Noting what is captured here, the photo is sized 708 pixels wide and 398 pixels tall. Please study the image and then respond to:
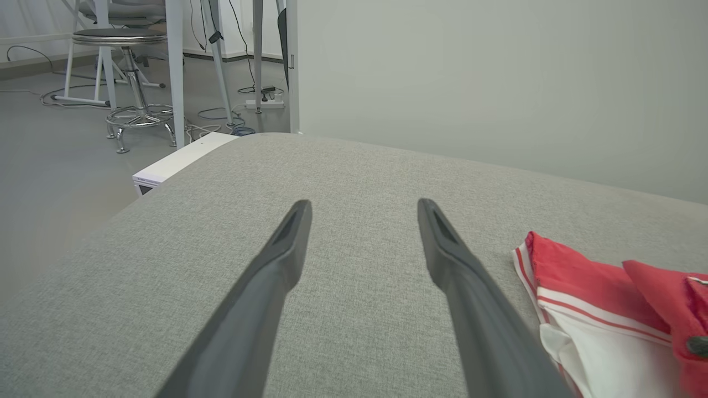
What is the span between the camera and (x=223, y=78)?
1.381 m

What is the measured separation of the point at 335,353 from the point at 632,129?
0.789 m

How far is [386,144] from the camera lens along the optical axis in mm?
768

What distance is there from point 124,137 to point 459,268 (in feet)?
5.535

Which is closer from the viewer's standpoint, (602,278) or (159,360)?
(159,360)

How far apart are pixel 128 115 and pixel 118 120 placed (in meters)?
0.050

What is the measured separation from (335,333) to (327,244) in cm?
8.9

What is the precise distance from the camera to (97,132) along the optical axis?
1309mm

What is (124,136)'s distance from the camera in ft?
4.222

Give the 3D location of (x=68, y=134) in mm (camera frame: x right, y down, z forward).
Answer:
(-1437, -270, 1280)

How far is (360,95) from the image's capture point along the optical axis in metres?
0.716

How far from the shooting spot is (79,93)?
1647 millimetres

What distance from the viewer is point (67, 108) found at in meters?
1.587

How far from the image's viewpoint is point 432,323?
21.6cm

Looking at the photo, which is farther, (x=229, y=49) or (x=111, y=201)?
(x=229, y=49)

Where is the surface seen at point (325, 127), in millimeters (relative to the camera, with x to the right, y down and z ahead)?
(-85, -182, 796)

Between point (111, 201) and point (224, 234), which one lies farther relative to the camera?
point (111, 201)

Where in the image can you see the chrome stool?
(130, 110)
